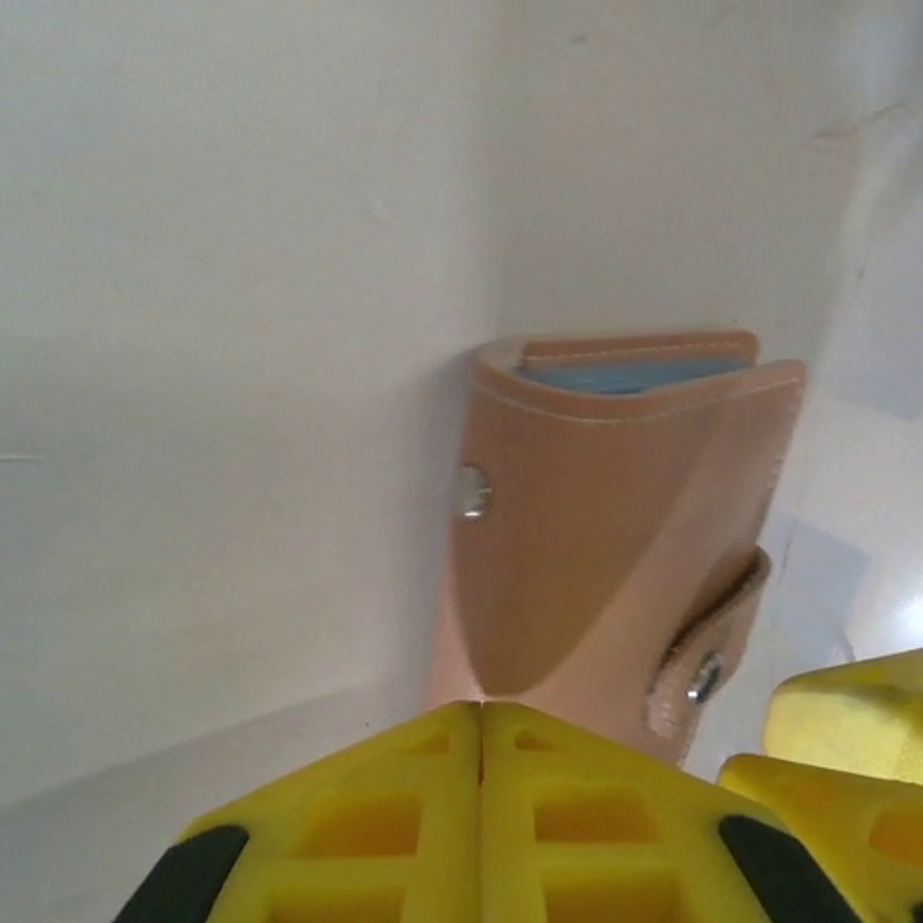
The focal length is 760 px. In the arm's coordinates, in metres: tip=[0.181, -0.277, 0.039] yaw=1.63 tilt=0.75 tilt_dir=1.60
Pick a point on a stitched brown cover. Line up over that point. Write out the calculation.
Stitched brown cover: at (612, 568)
Spot straight below the gripper: (371, 650)
Gap right in the picture ≈ 0.024 m
Gap up in the picture ≈ 0.015 m
Picture right, in the arm's axes = (cos(yaw), sin(yaw)) = (cos(1.63), sin(1.63)) = (-0.059, 0.998)
Picture up, in the arm's axes = (-sin(yaw), cos(yaw)) = (-0.998, -0.059)
Move = gap right * picture right + gap up * picture up = 0.024 * (-0.059, 0.998) + 0.015 * (-0.998, -0.059) = (-0.016, 0.023) m
Target = tip + move = (0.181, -0.277) + (-0.016, 0.023) = (0.165, -0.254) m
Length of the move = sqrt((-0.016)^2 + 0.023^2) = 0.028 m
Lined up already (within 0.02 m)? 0.028 >= 0.02, so no
